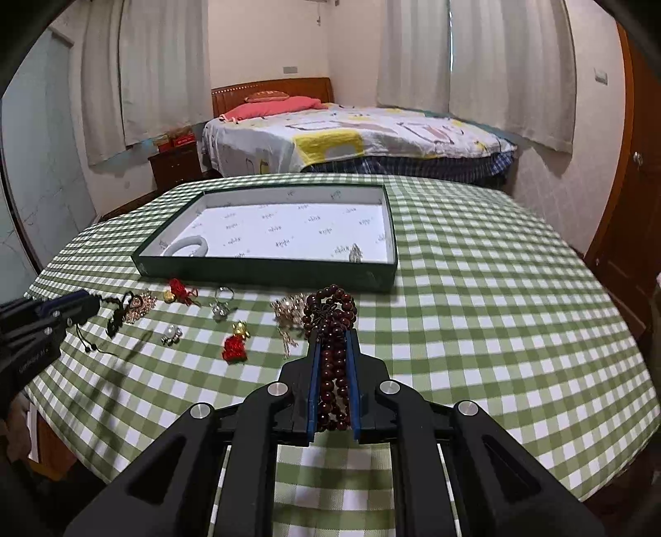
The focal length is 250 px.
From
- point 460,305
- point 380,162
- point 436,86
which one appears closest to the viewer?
point 460,305

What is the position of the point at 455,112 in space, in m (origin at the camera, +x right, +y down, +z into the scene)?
(0.876, -1.184, 1.400)

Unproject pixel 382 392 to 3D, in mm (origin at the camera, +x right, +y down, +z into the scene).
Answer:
(15, 35, 71)

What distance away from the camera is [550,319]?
0.20m

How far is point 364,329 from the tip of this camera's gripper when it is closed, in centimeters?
8.8

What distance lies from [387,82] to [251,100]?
126.9cm

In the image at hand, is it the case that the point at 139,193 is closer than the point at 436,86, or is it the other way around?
the point at 436,86

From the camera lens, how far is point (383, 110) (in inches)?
67.91

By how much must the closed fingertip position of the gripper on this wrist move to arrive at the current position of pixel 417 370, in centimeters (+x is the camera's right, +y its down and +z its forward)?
(6.3, 3.6, 5.1)

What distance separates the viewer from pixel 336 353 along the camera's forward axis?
0.10 metres

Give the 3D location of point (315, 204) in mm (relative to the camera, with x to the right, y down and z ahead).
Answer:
(-32, -119, 408)

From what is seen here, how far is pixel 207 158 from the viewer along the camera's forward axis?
214.4cm

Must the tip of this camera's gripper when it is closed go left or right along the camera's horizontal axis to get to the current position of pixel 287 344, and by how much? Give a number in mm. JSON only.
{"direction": "left", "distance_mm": 40}

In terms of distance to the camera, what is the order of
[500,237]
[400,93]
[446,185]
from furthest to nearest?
[400,93] → [446,185] → [500,237]

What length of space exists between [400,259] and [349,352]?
21.2 centimetres

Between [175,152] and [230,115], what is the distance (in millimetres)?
599

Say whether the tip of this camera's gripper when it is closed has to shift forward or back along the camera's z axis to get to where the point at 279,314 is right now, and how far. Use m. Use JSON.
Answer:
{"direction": "forward", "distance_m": 0.090}

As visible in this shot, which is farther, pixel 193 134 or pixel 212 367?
pixel 193 134

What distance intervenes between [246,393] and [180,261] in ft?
0.56

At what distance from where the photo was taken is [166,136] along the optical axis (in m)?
1.69

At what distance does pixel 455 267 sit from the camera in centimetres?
27.6

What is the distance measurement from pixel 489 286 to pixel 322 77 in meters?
3.19

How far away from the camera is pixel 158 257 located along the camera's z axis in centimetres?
25.0

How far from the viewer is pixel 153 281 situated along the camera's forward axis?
271 mm

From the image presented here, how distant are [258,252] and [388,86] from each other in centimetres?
223.0

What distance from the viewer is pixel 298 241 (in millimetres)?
323

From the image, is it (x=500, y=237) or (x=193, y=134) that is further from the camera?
(x=193, y=134)
